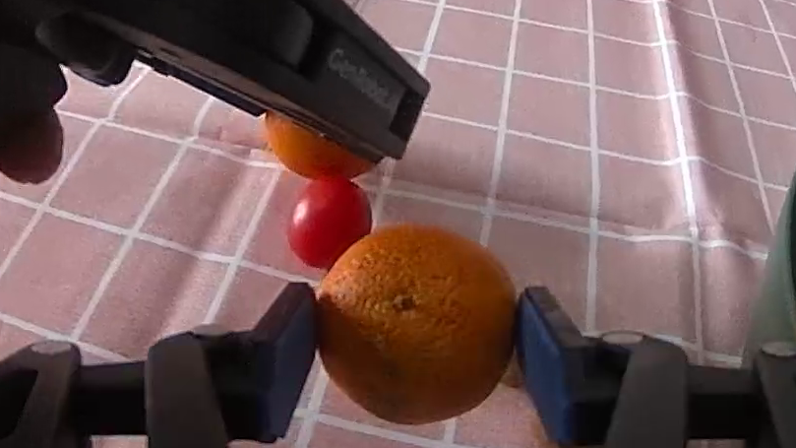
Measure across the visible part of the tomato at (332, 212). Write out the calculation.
Actual size ~ 2.8 cm
Edges: (291, 249), (360, 188)
Size in pixels = sqrt((360 - 291)**2 + (249 - 188)**2) = 92 px
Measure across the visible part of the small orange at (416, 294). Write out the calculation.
Actual size ~ 3.6 cm
Edges: (416, 224), (416, 423)
Size in pixels = 423 - 224 = 199 px
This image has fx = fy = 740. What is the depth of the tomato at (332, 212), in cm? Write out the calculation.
Distance = focal length * actual size / size in pixels = 740 * 2.8 / 92 = 22.5 cm
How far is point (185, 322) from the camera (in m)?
0.21
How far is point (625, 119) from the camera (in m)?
0.31
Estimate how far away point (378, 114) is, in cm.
15.0
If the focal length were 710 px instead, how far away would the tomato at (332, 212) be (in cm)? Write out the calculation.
Distance = focal length * actual size / size in pixels = 710 * 2.8 / 92 = 21.6 cm
